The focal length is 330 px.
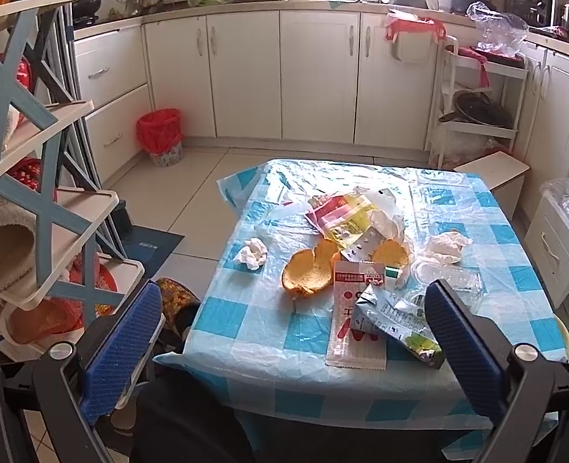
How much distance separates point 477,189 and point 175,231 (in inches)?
40.66

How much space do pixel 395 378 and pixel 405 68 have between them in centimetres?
138.6

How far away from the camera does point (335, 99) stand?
1.463 metres

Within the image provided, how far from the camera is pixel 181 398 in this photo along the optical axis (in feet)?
1.117

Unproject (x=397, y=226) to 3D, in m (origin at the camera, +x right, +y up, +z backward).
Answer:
(0.173, 0.006, -0.483)

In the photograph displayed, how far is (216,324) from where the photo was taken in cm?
38.7

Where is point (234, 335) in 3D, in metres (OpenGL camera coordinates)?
(-0.059, -0.125, -0.376)

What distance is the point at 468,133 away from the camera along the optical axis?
1.211 meters

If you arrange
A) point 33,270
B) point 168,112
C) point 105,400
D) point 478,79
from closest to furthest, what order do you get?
1. point 105,400
2. point 33,270
3. point 478,79
4. point 168,112

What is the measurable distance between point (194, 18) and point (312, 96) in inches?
28.10

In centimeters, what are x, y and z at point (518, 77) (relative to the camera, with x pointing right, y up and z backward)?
(95.9, 59.3, -97.5)

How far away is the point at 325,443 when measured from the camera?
597 mm

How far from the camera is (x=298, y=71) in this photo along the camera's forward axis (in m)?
1.410

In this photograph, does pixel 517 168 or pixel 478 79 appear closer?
pixel 517 168

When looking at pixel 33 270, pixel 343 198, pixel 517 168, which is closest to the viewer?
pixel 33 270

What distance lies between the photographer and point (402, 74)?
130.8 cm

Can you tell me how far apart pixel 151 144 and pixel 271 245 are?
4.220 feet

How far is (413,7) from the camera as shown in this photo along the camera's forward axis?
1.218 meters

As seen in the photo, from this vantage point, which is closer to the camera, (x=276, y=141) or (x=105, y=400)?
(x=105, y=400)

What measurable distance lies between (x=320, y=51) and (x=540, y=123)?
3.346 feet

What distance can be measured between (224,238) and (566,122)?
1.309 metres

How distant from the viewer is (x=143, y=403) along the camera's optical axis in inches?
12.68

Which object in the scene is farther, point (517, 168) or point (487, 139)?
point (487, 139)
